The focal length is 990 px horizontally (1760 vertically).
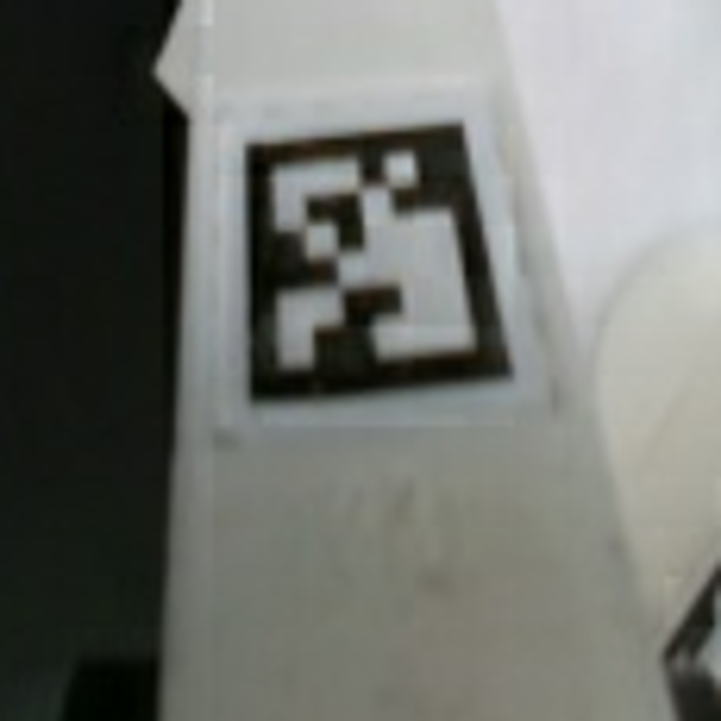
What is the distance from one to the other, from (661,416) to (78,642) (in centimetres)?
10.4

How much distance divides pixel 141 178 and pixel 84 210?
10 millimetres

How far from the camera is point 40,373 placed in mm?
169

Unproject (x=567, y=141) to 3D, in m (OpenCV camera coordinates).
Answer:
(0.032, -0.019, 0.152)

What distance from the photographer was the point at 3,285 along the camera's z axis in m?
0.17

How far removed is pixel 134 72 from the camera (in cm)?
15.5

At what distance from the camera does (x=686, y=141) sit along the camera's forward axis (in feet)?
0.49

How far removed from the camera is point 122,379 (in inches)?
6.61

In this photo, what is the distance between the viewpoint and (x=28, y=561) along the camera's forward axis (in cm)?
17.8

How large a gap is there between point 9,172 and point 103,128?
0.056ft

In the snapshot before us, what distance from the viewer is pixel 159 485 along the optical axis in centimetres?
17.2

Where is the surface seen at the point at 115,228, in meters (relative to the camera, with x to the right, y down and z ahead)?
(-0.040, -0.012, 0.162)

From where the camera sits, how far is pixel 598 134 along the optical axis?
15.1 cm

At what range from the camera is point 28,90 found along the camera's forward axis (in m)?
0.16

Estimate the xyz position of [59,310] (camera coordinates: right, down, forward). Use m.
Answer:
(-0.051, -0.005, 0.166)
